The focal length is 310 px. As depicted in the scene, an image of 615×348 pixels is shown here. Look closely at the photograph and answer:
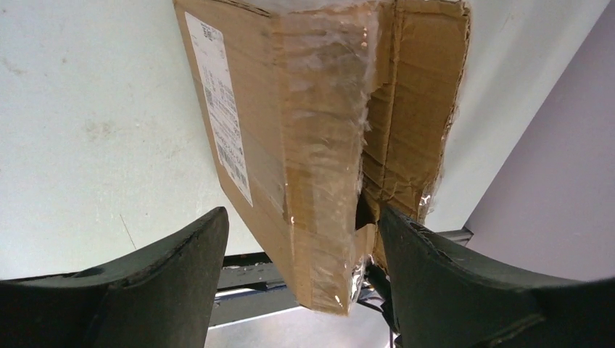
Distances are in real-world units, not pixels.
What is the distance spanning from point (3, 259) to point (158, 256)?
12.31 inches

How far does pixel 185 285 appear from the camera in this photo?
0.315ft

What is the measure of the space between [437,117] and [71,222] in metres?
0.330

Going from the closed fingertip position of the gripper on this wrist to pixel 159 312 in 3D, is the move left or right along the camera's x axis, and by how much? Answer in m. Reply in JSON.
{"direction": "left", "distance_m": 0.036}

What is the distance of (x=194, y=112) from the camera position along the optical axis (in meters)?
0.295

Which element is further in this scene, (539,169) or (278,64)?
(539,169)

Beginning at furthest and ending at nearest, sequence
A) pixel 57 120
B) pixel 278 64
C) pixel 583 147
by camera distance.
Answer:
pixel 583 147, pixel 57 120, pixel 278 64

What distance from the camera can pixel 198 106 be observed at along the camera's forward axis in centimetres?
29.3

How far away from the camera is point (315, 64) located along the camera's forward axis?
0.420 ft

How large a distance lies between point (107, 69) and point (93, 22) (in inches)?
1.33

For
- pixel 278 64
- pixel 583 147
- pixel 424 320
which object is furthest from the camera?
pixel 583 147

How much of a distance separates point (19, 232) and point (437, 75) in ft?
1.184

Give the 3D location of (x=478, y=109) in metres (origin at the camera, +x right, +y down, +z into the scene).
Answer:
(0.279, -0.108, 0.513)

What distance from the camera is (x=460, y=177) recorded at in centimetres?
60.3

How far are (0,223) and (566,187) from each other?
0.843 m

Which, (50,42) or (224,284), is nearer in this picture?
(50,42)

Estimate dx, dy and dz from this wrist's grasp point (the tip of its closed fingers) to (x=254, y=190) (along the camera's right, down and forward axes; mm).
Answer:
(-36, -7, 65)

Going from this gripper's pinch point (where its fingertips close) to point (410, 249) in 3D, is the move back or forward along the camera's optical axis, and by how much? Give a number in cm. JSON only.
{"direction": "back", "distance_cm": 4.3}

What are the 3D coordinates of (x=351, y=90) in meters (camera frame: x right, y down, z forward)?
(0.018, -0.037, 0.135)

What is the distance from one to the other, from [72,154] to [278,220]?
20.3 centimetres

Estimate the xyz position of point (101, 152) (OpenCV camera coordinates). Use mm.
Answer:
(-184, -20, 274)

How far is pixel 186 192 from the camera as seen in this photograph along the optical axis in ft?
1.102

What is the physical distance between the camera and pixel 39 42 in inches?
8.58

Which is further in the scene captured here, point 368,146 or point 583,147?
point 583,147

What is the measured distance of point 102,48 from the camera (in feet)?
0.775

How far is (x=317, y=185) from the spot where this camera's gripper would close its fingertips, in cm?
1.7

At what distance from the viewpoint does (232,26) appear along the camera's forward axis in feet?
0.496
